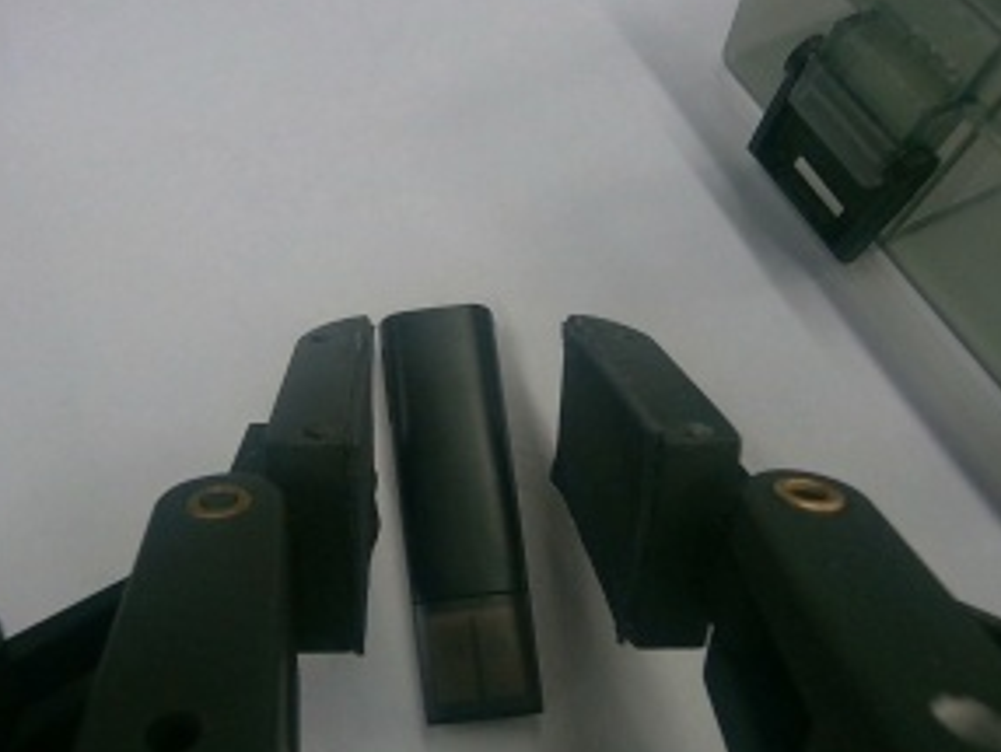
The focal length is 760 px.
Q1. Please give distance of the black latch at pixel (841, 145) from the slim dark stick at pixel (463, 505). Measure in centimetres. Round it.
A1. Approx. 8 centimetres.

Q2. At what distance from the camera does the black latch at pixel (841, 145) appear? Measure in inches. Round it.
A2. Approx. 4 inches.

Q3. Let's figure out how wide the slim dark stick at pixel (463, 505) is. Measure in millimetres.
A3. Approx. 15 millimetres.

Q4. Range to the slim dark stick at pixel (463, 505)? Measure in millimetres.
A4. Approx. 101 millimetres.

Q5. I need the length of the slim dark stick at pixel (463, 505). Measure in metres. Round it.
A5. Approx. 0.06 metres.

